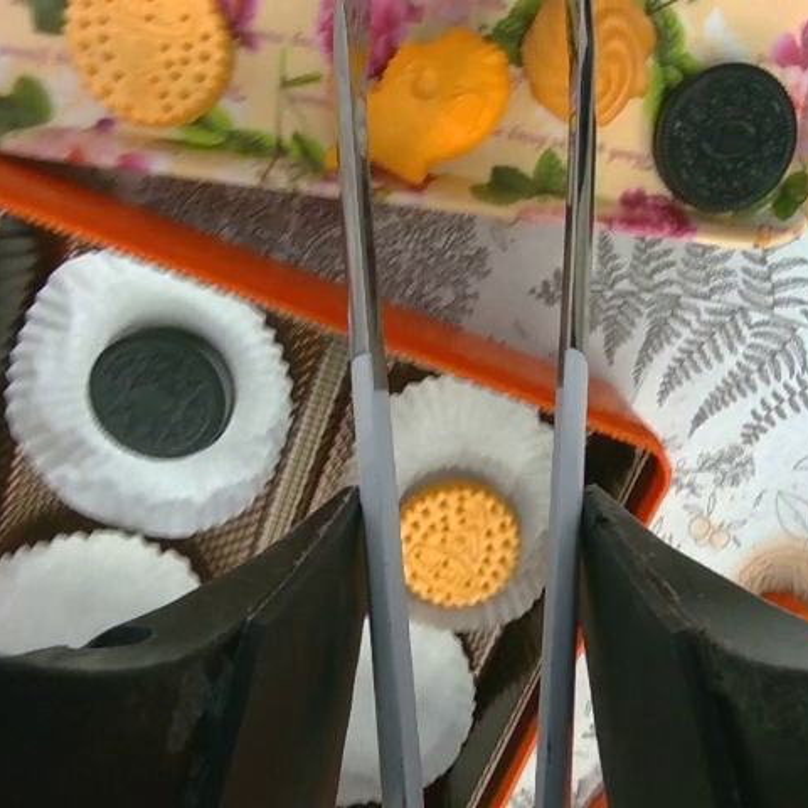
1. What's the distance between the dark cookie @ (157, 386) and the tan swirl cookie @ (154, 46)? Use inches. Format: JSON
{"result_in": 4.2}
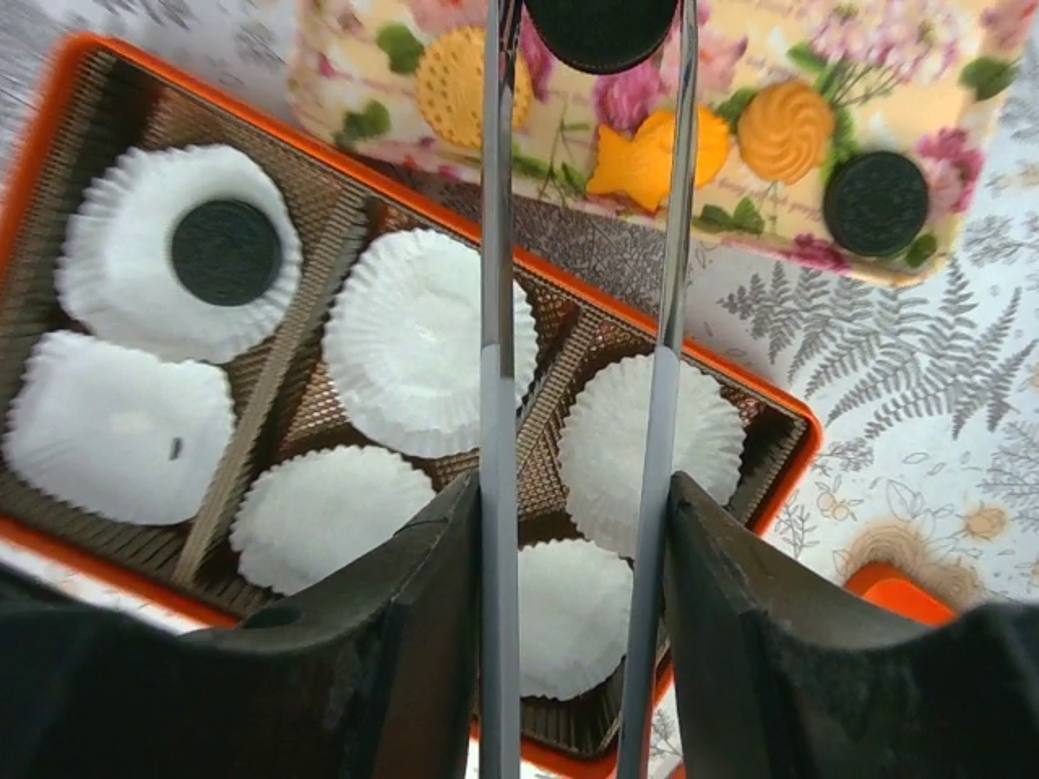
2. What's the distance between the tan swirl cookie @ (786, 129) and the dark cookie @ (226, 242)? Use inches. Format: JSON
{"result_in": 9.6}
